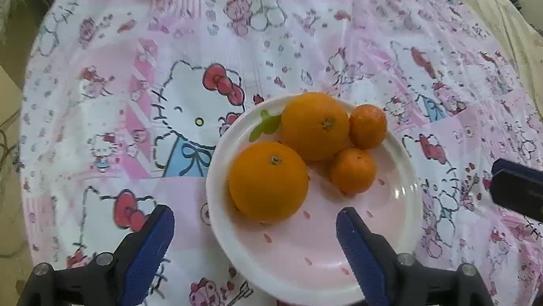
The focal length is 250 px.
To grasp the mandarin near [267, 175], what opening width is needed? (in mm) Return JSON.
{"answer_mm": 60}
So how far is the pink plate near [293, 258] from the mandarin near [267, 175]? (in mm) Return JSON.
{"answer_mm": 78}
